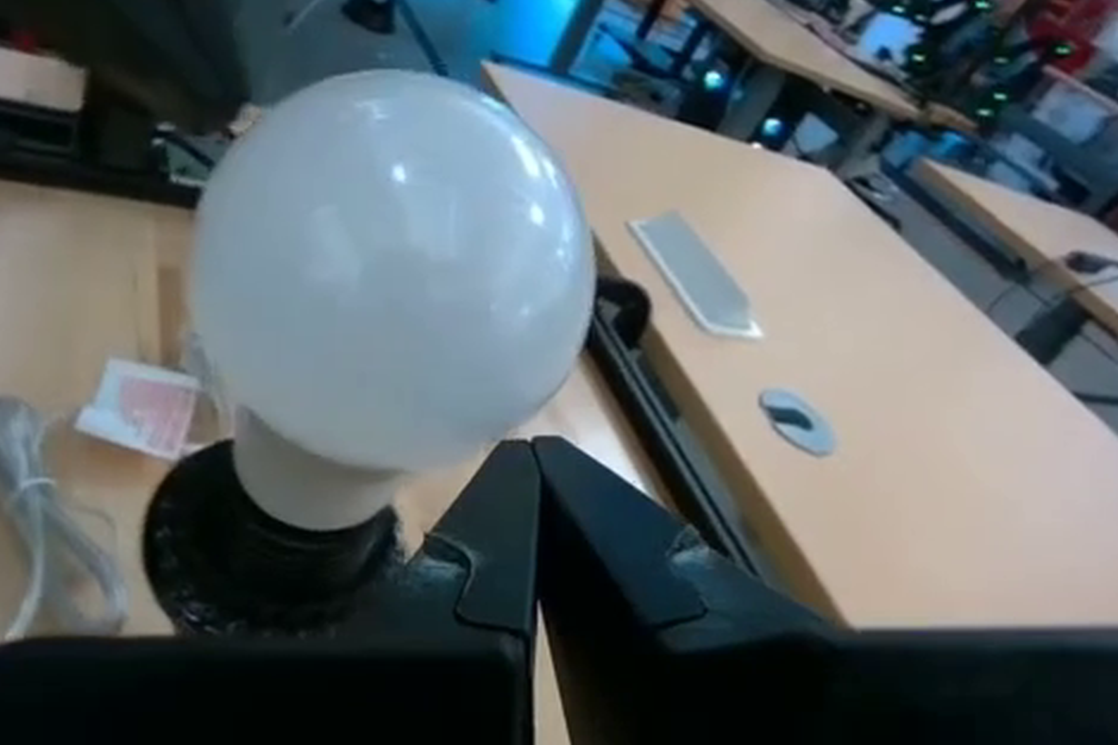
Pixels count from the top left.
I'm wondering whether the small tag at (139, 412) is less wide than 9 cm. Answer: Yes
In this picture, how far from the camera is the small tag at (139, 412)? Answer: It's roughly 40.6 cm from the lens.
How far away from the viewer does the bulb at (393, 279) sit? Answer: Its depth is about 9.6 cm.
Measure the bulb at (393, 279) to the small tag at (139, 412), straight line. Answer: Straight line: 35.5 cm.
